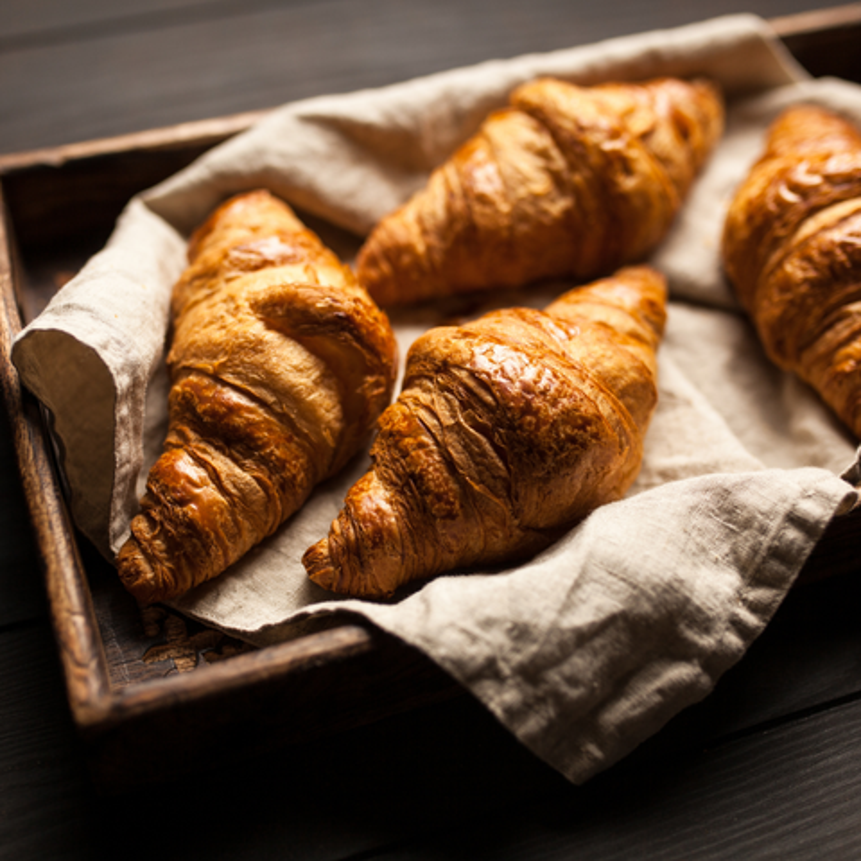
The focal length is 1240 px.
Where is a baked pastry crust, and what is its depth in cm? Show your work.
Pixel: (253, 391)
Edge pixels: (174, 596), (311, 234)
Span in the image = sqrt((311 - 174)^2 + (596 - 234)^2) = 387 px
Actual span ≈ 11.5 cm
Distance = focal length * actual span / span in the image = 1240 * 11.5 / 387 = 36.8 cm
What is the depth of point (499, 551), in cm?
35.5
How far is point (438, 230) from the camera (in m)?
0.426
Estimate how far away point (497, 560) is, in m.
0.360
